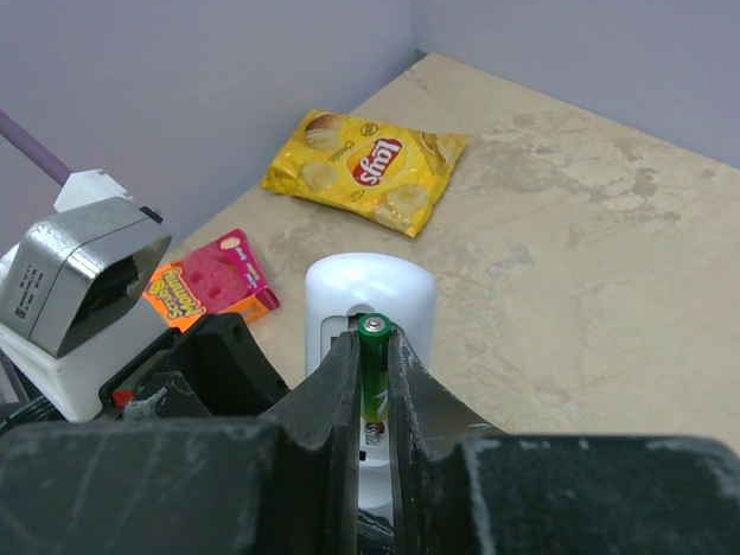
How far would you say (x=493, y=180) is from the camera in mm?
575

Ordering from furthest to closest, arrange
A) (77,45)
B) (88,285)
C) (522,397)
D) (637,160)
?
(637,160) → (77,45) → (522,397) → (88,285)

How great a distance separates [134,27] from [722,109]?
2.071 ft

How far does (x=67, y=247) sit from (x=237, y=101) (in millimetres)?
535

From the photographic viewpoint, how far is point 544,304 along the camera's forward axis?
0.469 m

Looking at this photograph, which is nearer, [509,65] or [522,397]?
[522,397]

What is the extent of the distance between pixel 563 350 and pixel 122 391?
390mm

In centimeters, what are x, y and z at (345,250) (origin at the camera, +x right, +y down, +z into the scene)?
(-2.9, -3.2, 55.6)

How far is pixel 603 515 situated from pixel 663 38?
62.0cm

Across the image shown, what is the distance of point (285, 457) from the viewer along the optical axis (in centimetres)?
3.7

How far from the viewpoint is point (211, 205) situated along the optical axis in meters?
0.659

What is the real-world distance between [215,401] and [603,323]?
0.384m

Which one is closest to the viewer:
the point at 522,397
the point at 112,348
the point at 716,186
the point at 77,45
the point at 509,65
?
the point at 112,348

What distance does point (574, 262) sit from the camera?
1.607 ft

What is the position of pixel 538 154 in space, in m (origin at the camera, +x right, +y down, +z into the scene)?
(0.214, -0.155, 0.586)

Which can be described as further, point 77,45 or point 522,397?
point 77,45

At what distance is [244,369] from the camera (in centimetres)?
19.6

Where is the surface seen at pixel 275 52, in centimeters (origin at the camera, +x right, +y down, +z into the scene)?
(-12.3, -29.3, 61.2)

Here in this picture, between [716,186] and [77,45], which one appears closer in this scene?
[77,45]

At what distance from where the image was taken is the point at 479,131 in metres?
0.630

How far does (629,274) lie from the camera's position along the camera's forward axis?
470 millimetres

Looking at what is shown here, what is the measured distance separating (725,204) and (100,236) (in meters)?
0.590

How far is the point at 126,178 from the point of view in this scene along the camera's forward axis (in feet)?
1.832
